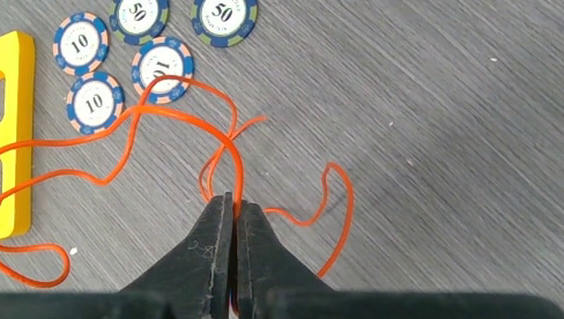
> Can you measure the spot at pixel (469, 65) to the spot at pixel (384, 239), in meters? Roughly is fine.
About 0.10 meters, straight-line.
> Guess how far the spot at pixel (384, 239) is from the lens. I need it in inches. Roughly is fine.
Approximately 10 inches.
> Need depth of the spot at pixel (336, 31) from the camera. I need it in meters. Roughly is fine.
The camera is 0.27 meters from the spot at pixel (336, 31).
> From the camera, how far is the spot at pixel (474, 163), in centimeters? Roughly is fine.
Around 25 centimeters.
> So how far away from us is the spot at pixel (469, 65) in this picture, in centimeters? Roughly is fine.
The depth is 26 centimeters.
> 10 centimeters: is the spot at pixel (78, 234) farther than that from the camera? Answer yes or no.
Yes.
